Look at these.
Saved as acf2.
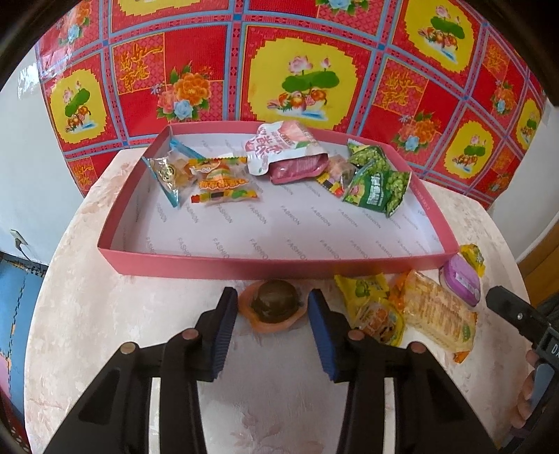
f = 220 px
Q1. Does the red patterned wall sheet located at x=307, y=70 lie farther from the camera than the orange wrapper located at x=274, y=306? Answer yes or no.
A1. yes

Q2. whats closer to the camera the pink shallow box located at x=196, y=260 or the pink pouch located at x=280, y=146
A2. the pink shallow box

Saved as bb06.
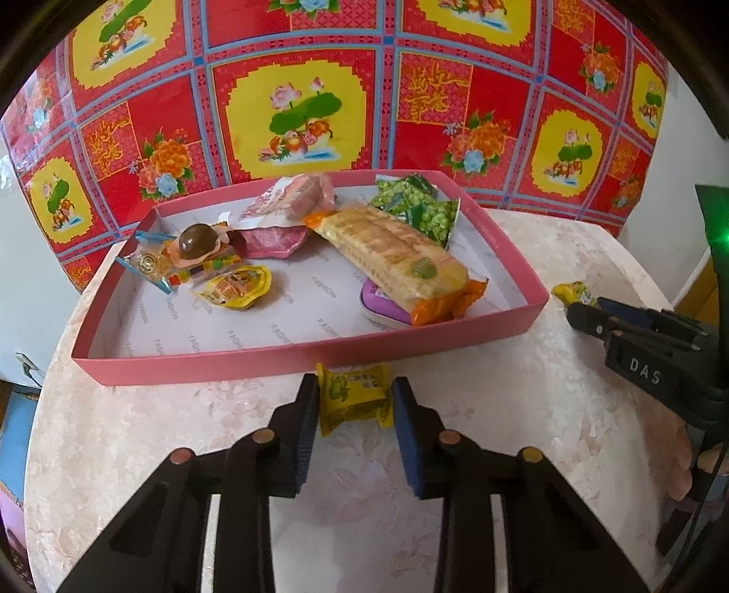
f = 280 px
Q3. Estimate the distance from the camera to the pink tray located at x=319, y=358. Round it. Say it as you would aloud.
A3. thirteen centimetres

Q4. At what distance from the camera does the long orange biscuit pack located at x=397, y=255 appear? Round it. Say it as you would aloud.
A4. fourteen centimetres

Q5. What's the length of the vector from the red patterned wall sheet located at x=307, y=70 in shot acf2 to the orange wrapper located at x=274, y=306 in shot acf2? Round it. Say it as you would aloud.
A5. twenty-two centimetres

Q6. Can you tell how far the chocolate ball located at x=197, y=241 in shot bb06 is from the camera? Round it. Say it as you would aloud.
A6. sixteen centimetres

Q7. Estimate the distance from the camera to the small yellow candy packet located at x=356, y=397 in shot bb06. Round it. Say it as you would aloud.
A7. eleven centimetres

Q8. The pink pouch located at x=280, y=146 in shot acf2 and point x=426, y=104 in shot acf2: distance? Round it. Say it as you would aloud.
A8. twenty-one centimetres

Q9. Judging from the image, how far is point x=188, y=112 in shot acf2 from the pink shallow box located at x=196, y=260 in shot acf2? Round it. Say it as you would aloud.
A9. nineteen centimetres

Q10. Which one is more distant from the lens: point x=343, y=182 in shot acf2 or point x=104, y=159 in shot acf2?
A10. point x=104, y=159 in shot acf2

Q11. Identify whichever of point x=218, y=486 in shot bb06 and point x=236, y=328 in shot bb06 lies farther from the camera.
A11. point x=236, y=328 in shot bb06

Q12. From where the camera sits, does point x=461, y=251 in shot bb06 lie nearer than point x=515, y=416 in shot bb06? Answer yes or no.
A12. no

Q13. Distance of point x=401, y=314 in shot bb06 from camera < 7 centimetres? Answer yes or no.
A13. no

